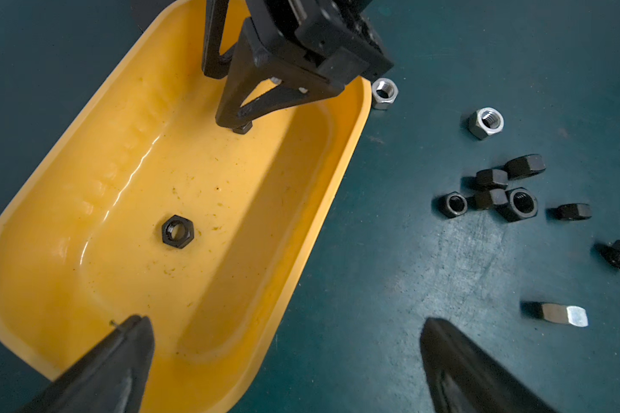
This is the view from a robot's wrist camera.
Q: Could the fingertips reach the small black nut at pixel (520, 209) only by traveling more than 570 mm in a straight line? Return JSON.
A: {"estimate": false}
Q: Is the silver nut at pixel (486, 122) within 480 mm of the gripper's fingertips in a straight line? Return JSON.
A: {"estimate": true}
